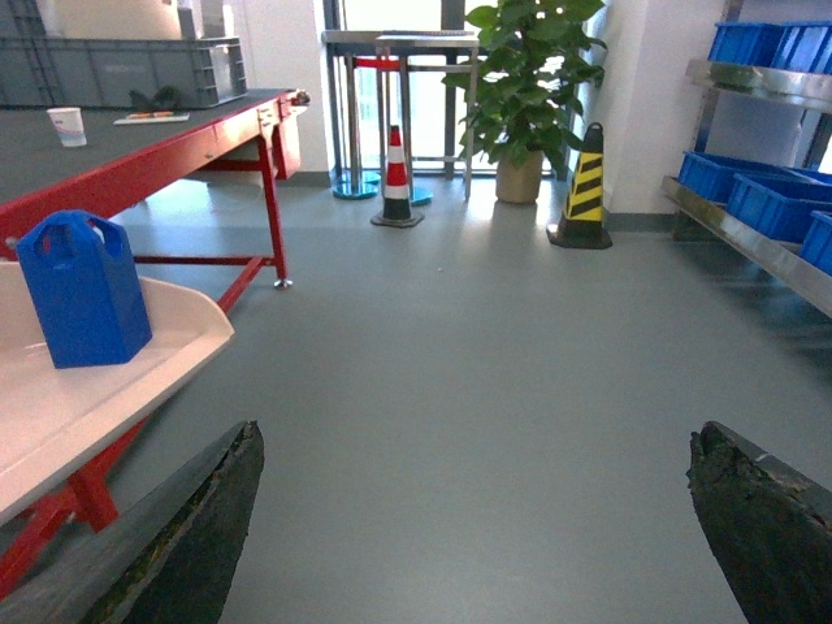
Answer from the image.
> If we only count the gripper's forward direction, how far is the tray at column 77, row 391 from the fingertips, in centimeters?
About 14.5 centimeters, forward only.
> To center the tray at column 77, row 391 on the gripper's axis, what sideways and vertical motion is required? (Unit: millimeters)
Go 202 millimeters left and 104 millimeters down.
